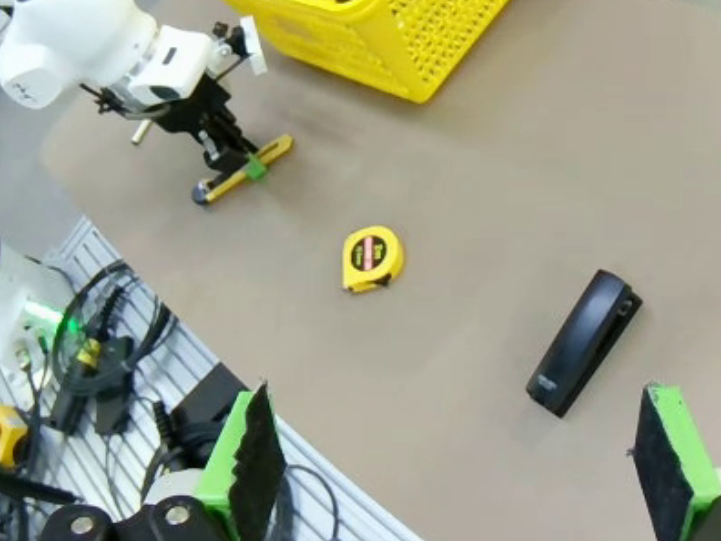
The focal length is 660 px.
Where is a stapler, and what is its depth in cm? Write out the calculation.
Location: (609, 303)
Opposite edges: (539, 404), (624, 281)
Span in the image = √((624 − 539)² + (404 − 281)²) = 150 px
True span ≈ 11.4 cm
Distance = focal length × true span / span in the image = 660 × 11.4 / 150 = 50.2 cm
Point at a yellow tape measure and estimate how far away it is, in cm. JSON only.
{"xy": [374, 257], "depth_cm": 62.9}
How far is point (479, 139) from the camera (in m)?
0.683
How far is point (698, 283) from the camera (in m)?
0.522
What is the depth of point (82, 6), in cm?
52.4
